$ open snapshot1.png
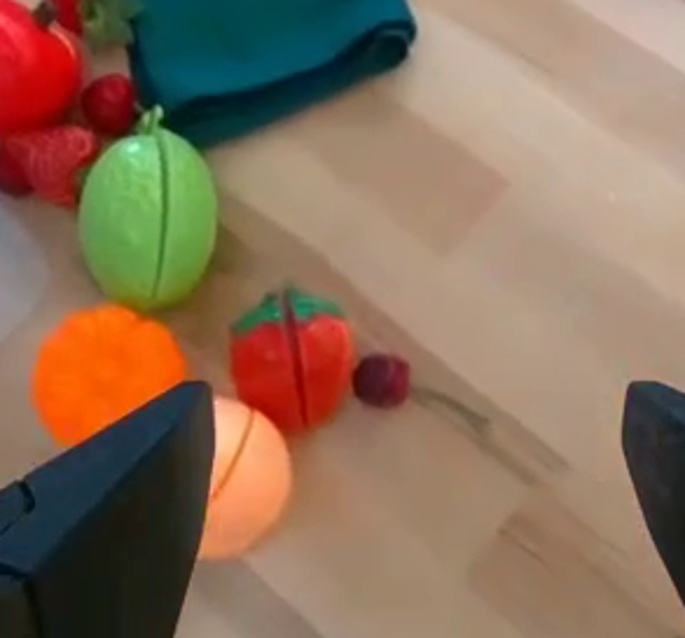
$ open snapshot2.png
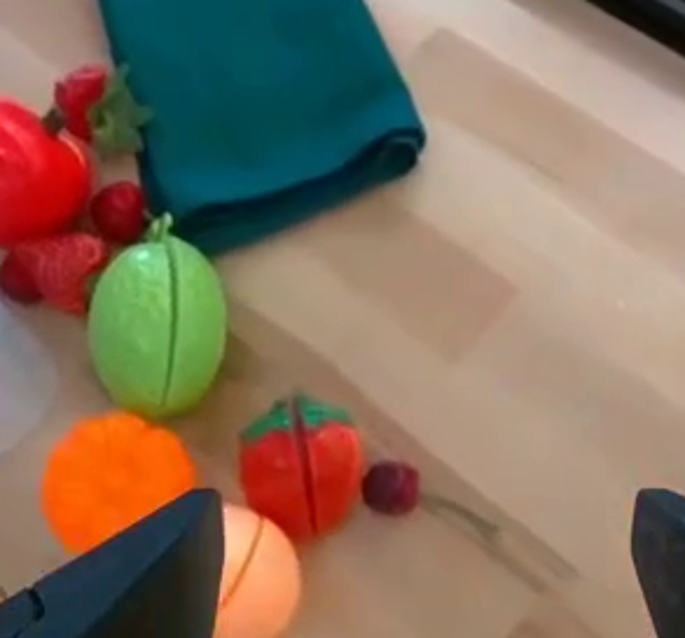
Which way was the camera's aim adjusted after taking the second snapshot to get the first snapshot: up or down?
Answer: down
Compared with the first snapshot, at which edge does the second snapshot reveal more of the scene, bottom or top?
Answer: top
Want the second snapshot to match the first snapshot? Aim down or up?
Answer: down
